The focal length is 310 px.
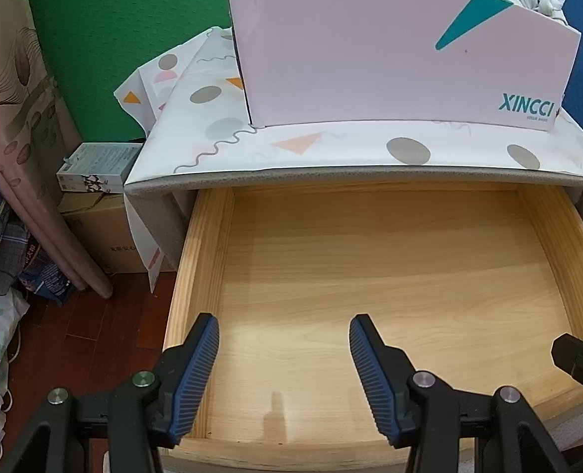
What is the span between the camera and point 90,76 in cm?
46.6

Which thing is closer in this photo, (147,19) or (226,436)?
(226,436)

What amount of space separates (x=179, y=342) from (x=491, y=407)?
186 millimetres

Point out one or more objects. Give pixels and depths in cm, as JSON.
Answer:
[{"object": "bare drawer", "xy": [387, 272], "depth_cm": 29.3}, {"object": "box", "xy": [377, 58], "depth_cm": 17.4}]

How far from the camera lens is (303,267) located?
0.997ft

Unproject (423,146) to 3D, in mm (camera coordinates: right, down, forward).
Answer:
(93, -63, 195)

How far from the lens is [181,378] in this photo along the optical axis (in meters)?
0.08

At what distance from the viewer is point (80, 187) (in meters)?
0.53

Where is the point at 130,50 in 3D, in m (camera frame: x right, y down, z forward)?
(-0.304, -0.357, 0.445)

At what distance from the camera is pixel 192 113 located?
0.795 feet

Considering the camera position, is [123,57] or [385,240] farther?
[123,57]

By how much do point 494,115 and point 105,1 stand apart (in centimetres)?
62.5

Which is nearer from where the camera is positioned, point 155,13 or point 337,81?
point 337,81

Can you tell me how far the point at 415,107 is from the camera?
0.20 m

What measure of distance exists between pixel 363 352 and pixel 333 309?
0.18 meters

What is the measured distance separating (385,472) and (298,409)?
0.386 feet

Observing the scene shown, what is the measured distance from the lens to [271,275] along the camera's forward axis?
0.30 metres

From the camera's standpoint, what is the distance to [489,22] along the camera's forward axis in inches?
5.46
